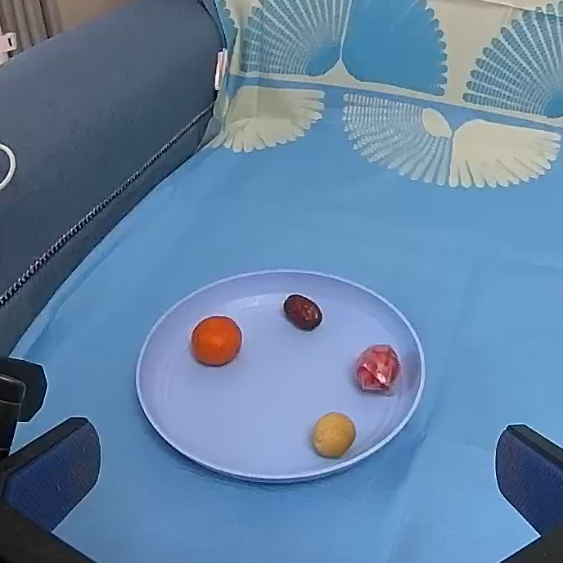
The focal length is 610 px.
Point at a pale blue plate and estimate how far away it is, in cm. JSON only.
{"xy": [214, 439], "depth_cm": 38.4}
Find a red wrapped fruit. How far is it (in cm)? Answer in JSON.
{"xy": [376, 367], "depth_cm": 40.4}
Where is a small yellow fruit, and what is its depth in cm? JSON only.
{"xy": [333, 434], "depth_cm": 36.5}
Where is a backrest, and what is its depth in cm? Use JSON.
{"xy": [550, 5], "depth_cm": 62.2}
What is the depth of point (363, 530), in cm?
33.1
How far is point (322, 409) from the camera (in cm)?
40.3
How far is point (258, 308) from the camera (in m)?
0.48
